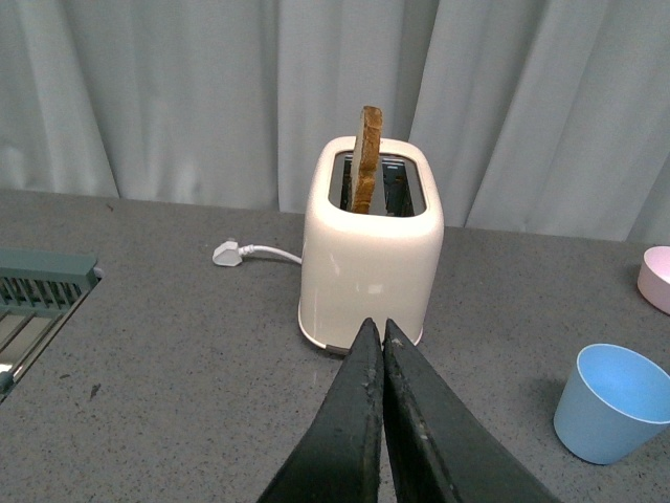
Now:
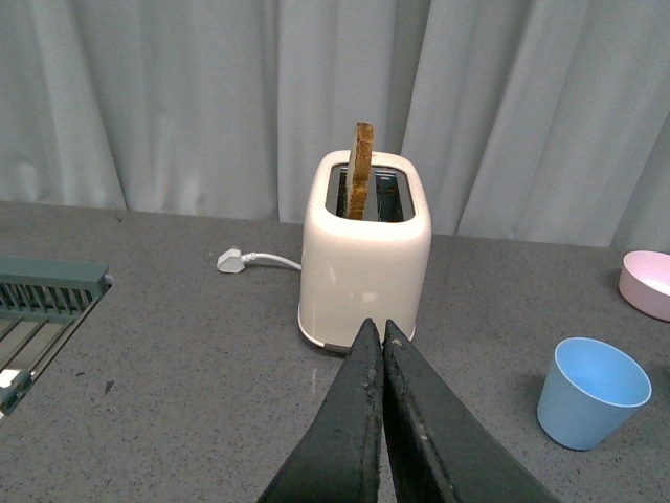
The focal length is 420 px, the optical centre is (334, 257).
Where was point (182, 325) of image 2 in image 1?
[175, 323]
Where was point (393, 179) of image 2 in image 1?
[401, 168]
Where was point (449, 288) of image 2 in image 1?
[458, 284]
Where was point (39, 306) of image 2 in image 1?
[25, 299]
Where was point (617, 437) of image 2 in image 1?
[640, 450]
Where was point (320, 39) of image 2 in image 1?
[324, 16]
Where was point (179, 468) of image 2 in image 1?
[168, 482]
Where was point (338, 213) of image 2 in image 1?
[342, 205]
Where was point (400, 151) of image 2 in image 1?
[408, 138]
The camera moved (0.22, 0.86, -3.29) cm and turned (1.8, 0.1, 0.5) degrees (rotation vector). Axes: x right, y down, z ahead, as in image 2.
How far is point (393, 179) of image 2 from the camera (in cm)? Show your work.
Match in image 1: (401, 168)
Lens distortion: small
Corrected for the turn = (401, 168) rotated by (-1.8, -0.1, -0.5) degrees = (399, 181)
Disparity in x = 399 − 393 = 6 px, too small to triangulate
Depth by eye ≈ 52.1 cm
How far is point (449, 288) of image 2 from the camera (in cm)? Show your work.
Match in image 1: (458, 284)
Lens distortion: small
Corrected for the turn = (458, 284) rotated by (-1.8, -0.1, -0.5) degrees = (458, 296)
Disparity in x = 458 − 449 = 9 px, too small to triangulate
Depth by eye ≈ 59.4 cm
